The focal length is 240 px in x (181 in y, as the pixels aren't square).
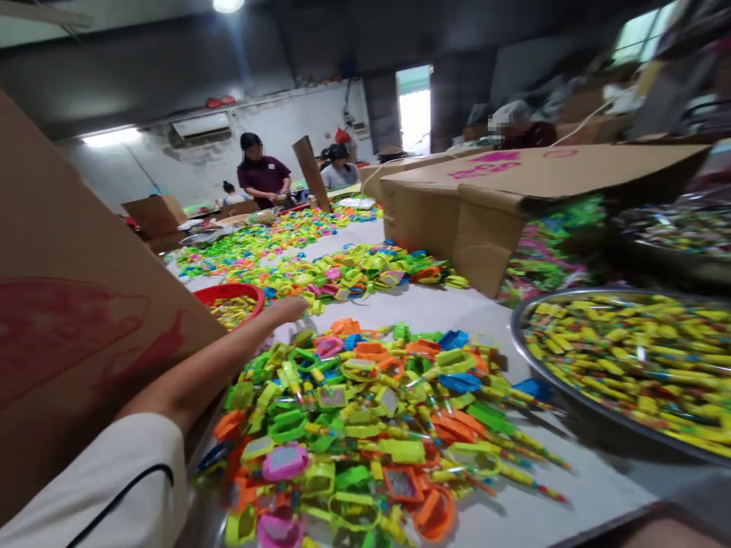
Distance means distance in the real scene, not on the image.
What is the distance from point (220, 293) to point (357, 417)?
60.6 centimetres

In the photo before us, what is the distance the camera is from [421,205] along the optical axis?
704 millimetres

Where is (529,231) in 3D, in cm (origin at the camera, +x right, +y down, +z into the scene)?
(40.6, -14.5, 70.9)

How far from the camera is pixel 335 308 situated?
2.285 ft

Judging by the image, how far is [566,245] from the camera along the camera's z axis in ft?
2.30

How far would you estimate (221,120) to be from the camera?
11.008ft

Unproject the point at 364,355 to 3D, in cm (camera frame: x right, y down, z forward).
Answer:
(-0.5, 18.0, 40.4)

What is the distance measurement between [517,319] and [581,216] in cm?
56.6

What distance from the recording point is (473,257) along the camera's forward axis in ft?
2.17

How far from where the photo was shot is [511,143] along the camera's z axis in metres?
1.93

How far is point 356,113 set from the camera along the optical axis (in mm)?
4103

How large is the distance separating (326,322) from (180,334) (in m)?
0.36

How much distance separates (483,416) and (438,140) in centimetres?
647.8

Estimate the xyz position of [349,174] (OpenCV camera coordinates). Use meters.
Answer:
(-0.173, -1.310, 2.384)

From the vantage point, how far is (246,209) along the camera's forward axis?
133.51 inches

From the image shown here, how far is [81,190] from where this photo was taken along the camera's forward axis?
0.23 metres
